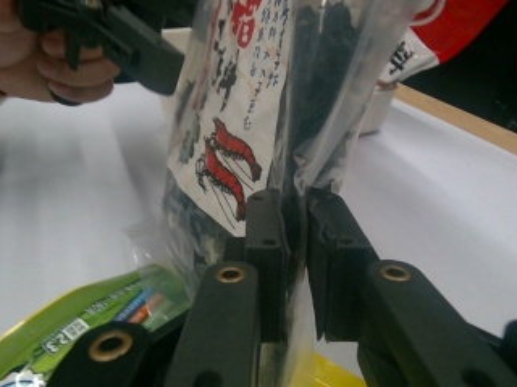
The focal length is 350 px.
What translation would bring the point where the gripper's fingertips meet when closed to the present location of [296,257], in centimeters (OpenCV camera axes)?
(0.0, 1.1, -1.9)

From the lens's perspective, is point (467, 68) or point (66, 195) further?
point (467, 68)

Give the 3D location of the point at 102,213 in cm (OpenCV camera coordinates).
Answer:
(-11.7, 1.5, 26.6)

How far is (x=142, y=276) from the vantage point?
20.1cm

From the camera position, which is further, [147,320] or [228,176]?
[147,320]

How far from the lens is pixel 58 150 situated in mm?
336

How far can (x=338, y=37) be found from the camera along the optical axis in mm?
85

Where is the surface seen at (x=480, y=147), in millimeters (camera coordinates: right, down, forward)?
(230, -48, 359)

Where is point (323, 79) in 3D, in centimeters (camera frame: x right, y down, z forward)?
(1.7, -2.9, 8.9)

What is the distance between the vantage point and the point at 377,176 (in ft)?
1.021

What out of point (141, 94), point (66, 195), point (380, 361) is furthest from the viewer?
point (141, 94)

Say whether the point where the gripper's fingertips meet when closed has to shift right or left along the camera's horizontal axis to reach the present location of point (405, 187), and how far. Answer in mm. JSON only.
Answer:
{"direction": "right", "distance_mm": 116}

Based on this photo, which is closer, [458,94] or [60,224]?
[60,224]

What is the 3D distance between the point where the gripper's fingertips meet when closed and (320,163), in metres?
0.021

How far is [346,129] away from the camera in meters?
0.099

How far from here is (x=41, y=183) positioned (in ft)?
0.968

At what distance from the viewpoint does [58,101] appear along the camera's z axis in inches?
9.92

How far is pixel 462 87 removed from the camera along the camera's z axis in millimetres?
1406

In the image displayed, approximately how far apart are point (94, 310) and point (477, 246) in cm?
24.5

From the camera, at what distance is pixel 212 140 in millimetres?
144

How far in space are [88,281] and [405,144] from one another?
31.3cm

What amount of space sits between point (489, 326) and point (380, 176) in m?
0.150

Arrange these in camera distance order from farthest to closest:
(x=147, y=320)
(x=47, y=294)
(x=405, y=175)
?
(x=405, y=175)
(x=47, y=294)
(x=147, y=320)

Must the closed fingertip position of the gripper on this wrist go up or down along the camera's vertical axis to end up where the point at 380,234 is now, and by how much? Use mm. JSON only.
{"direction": "down", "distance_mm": 23}

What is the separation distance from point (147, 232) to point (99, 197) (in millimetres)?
63

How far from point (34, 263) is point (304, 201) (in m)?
0.206

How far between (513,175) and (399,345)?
1.129 ft
